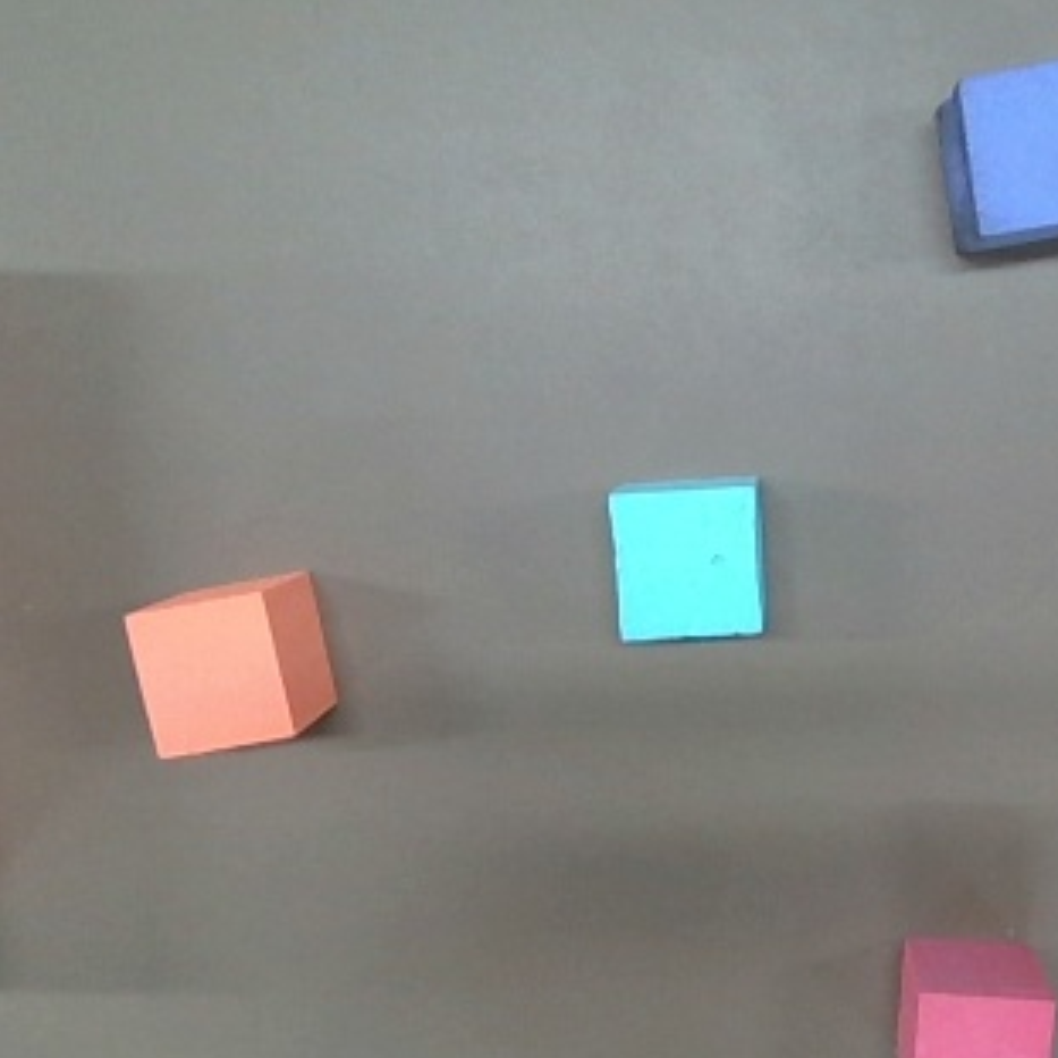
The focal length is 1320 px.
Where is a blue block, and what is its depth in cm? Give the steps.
Position in the image: (682, 535)
Opposite edges: (683, 480), (692, 636)
Size in pixels = √((692 - 683)² + (636 - 480)²) = 156 px
Real size ≈ 6.2 cm
Depth = focal length × real size / size in pixels = 1320 × 6.2 / 156 = 52.5 cm
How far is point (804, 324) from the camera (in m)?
0.565
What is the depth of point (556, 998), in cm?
62.8
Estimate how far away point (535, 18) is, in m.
0.545
